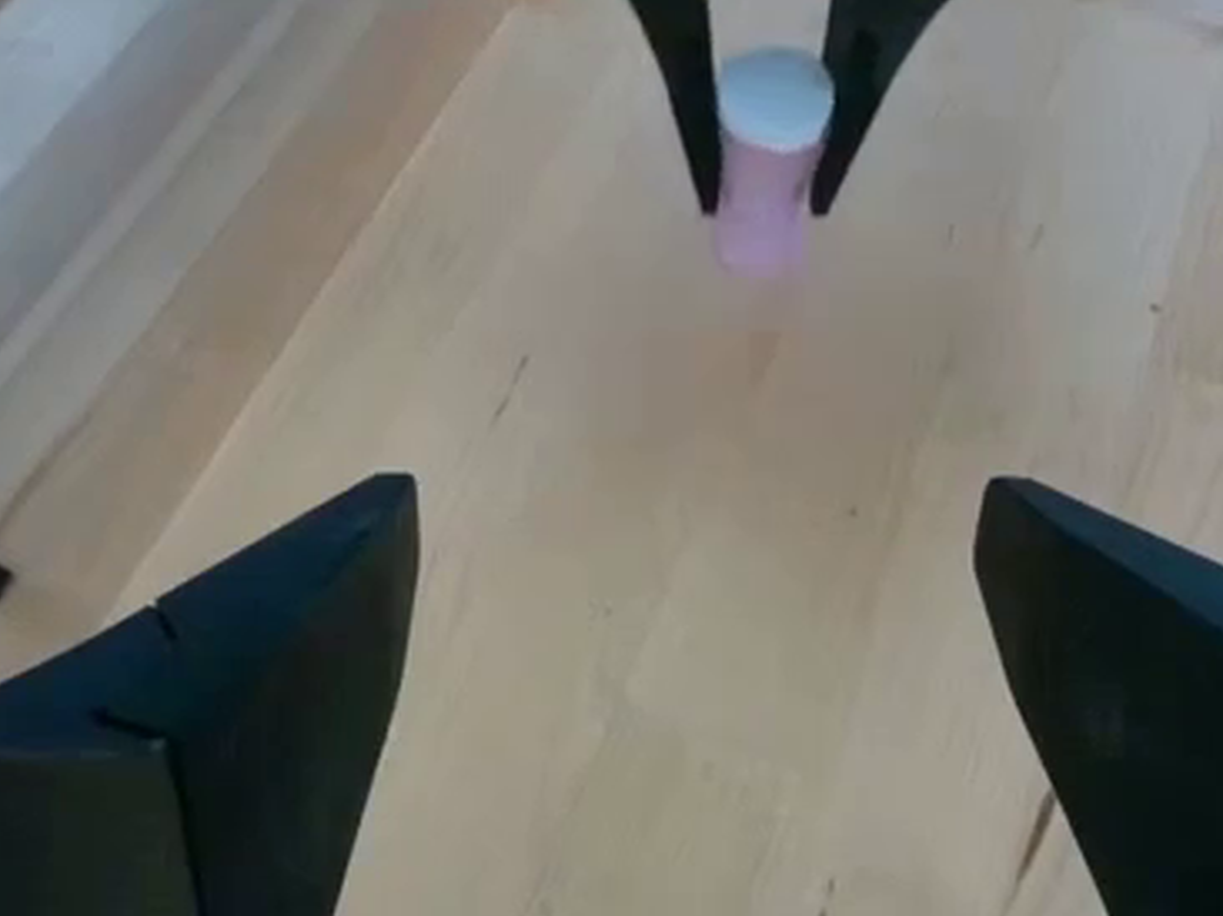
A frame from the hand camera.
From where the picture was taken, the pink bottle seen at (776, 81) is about 245 millimetres away.
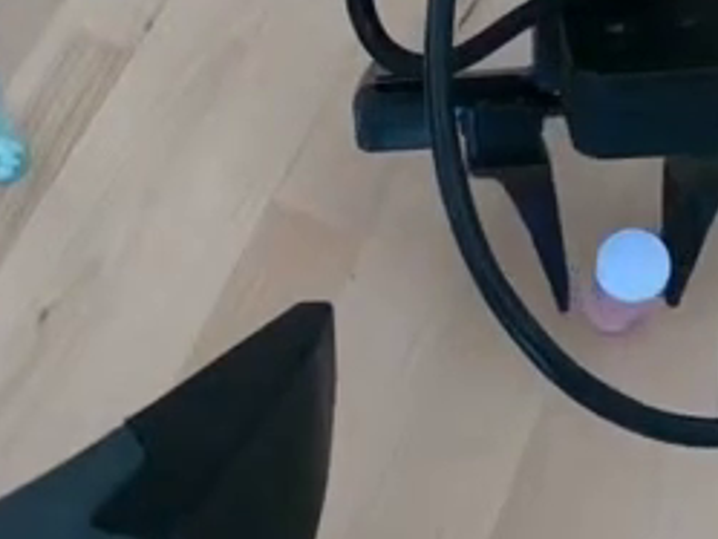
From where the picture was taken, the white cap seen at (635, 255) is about 338 millimetres away.
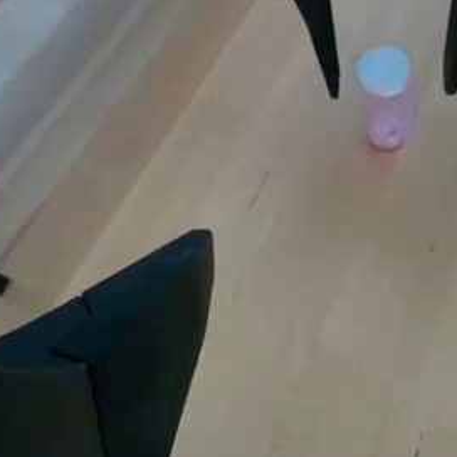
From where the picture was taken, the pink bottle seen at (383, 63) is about 270 millimetres away.
